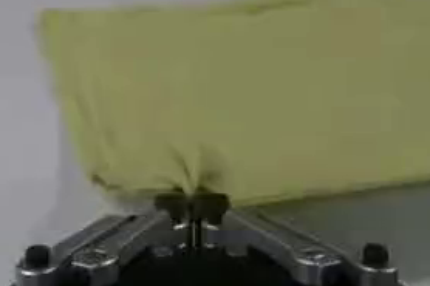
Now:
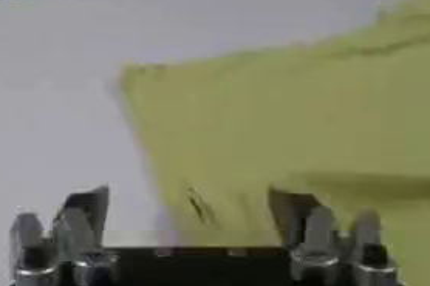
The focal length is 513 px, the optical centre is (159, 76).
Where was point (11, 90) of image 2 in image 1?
out of view
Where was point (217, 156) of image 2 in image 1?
[145, 140]
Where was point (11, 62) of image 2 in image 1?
out of view
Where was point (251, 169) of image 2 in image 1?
[175, 153]
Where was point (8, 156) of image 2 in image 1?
out of view
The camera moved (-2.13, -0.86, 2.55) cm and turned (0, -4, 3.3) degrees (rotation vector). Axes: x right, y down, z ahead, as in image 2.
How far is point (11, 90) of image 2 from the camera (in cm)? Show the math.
In image 1: out of view, so can't triangulate
Depth by eye ≈ 46.6 cm
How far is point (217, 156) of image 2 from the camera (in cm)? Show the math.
In image 1: (145, 140)
Lens distortion: small
Without the rotation = (145, 140) rotated by (0, 4, -3.3) degrees = (185, 140)
Shift in x = 185 - 217 = -32 px
Pixels from centre = 185 - 159 = 26 px
Depth = (focal length * move right - pixels from centre * move ahead) / shift = (513 * (-2.13) - 26 * 2.55) / (-32) = (-1092.69 - 66.3) / (-32) = -1158.99 / (-32) = 36.2 cm
